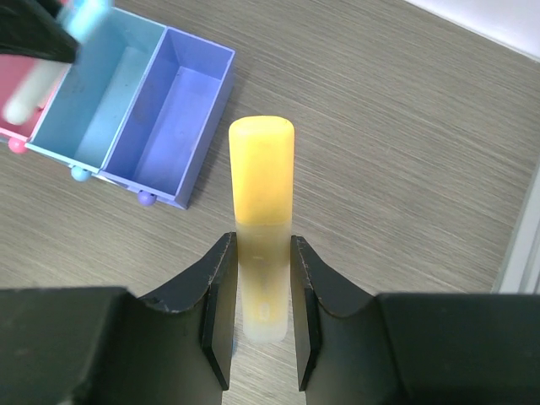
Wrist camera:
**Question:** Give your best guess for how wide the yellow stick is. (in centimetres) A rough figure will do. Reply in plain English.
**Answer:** I'd estimate 2 centimeters.

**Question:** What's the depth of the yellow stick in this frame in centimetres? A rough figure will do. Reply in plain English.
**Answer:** It's 12 centimeters away.

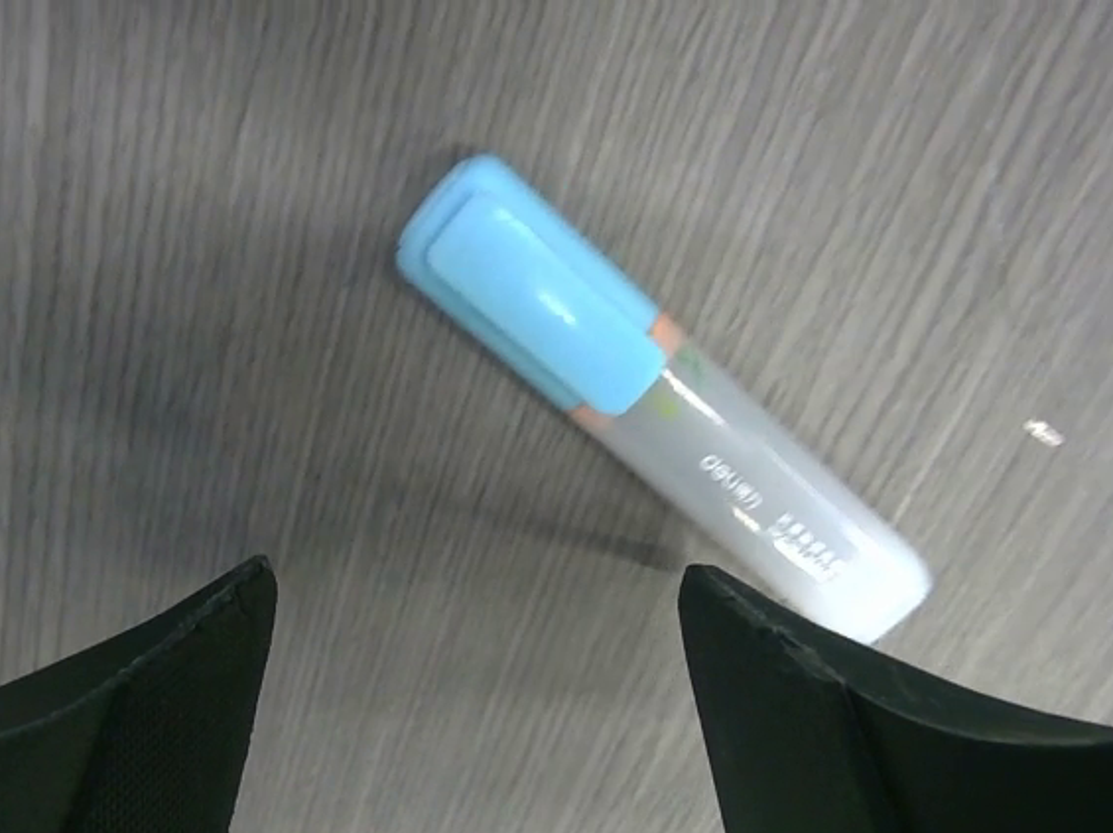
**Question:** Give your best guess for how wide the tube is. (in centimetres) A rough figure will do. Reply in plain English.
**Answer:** I'd estimate 2 centimeters.

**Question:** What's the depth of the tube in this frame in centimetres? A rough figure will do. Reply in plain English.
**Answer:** It's 13 centimeters away.

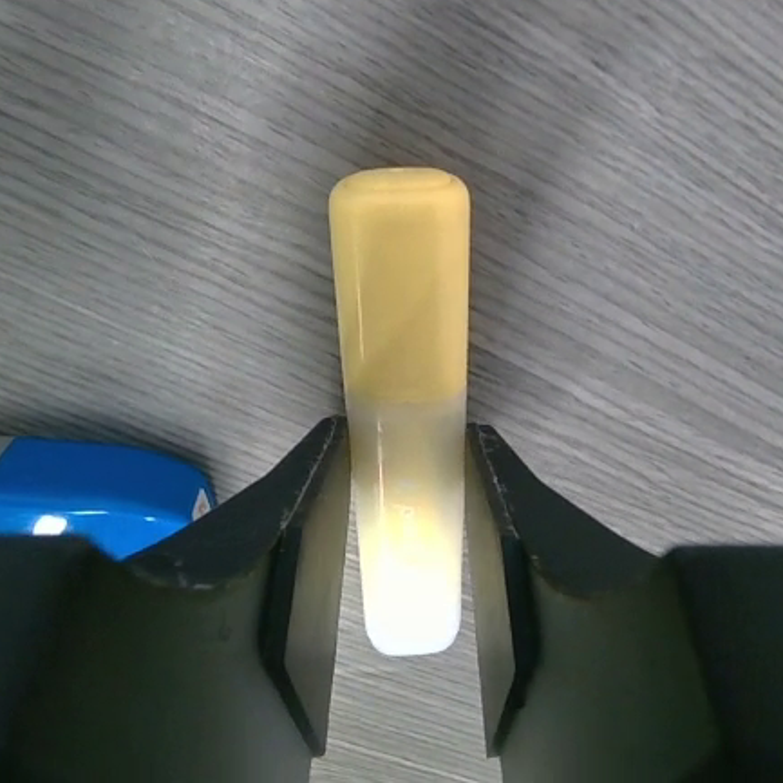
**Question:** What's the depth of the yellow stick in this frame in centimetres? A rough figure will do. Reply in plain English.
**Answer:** It's 12 centimeters away.

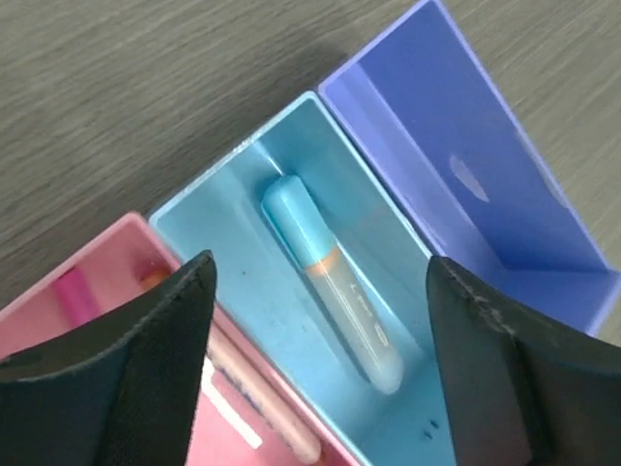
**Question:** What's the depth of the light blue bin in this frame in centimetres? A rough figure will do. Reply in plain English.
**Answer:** It's 21 centimeters away.

